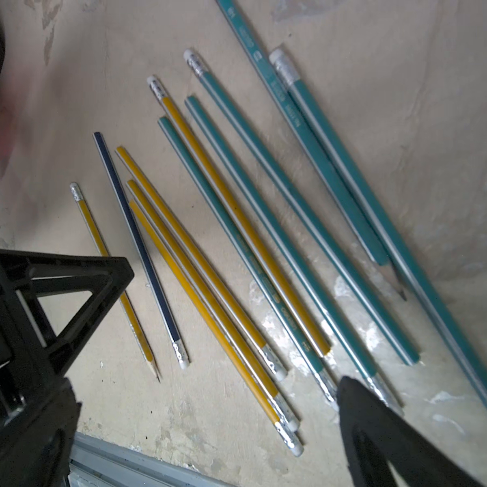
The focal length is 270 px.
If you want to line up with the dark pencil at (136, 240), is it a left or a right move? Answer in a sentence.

Horizontally, the dark pencil at (136, 240) is offset from the gripper to the left.

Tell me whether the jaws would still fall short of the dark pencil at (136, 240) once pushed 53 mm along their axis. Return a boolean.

True

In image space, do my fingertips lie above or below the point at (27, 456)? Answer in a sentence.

The fingertips appear above the point at (27, 456) in the camera image.

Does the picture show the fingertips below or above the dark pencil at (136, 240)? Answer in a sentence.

In the picture, the fingertips are below the dark pencil at (136, 240).

